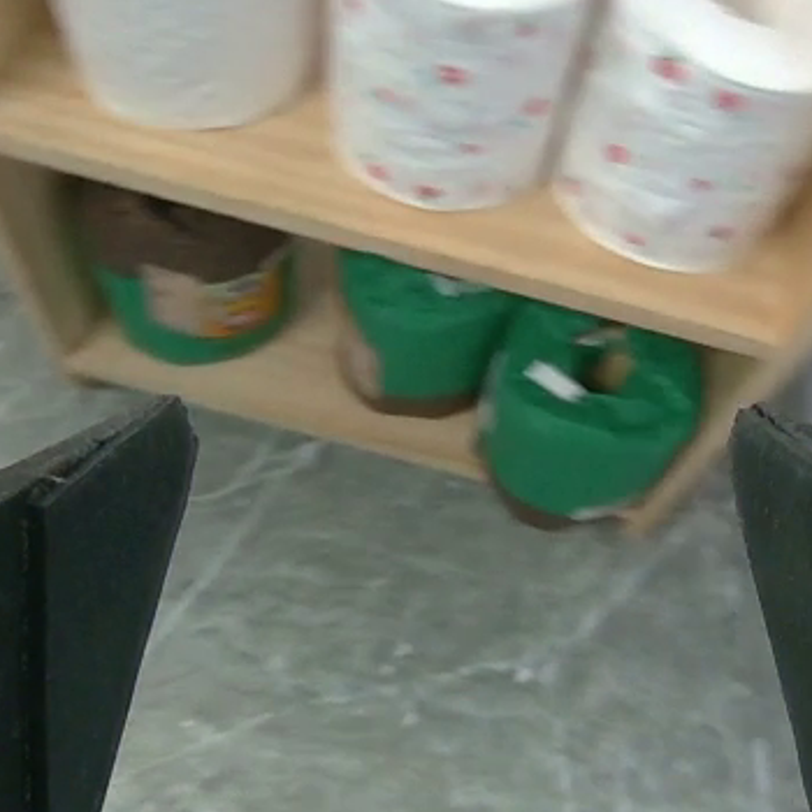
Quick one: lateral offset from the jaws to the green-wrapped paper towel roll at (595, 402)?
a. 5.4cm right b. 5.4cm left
a
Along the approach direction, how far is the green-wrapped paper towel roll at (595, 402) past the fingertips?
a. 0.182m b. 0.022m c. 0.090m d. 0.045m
a
